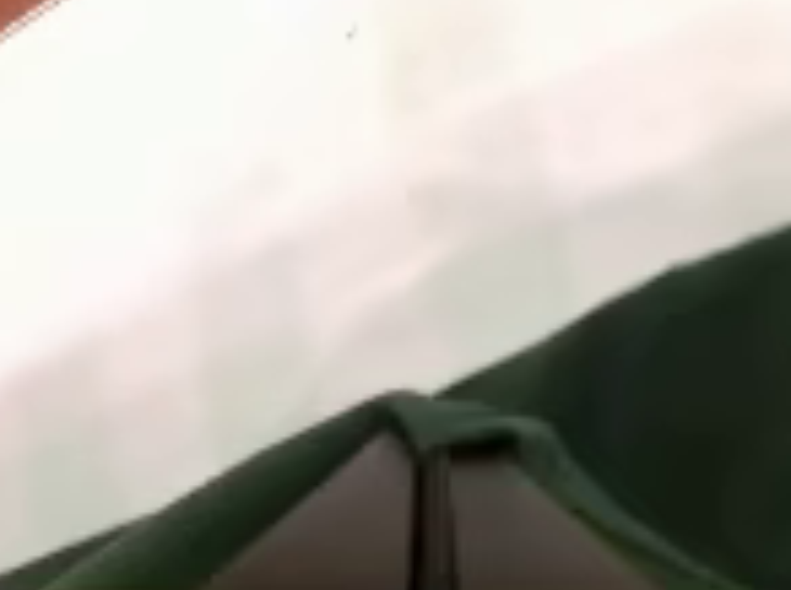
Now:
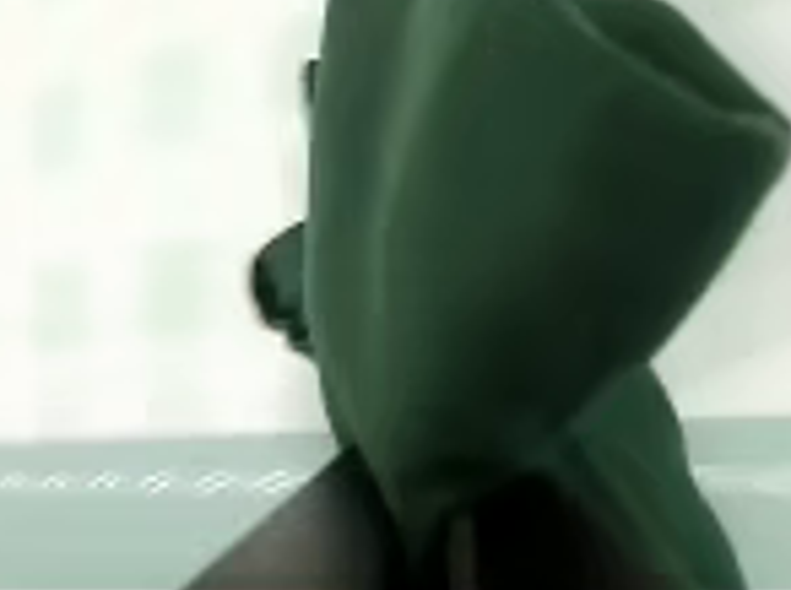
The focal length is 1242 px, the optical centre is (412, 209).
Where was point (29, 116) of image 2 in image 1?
out of view
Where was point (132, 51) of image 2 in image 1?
out of view
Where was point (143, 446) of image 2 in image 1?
out of view
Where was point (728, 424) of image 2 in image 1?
out of view
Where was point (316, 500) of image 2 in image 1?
on the gripper
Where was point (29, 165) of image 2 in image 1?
out of view
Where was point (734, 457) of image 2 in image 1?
out of view
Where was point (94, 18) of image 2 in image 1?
out of view
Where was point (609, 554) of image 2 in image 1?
on the gripper
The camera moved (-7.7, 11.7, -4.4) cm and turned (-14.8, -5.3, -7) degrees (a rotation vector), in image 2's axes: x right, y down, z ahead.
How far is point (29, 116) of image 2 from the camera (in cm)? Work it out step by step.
In image 1: out of view, so can't triangulate
Depth: about 57.7 cm
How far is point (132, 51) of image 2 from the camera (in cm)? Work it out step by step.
In image 1: out of view, so can't triangulate
Depth: about 53.1 cm
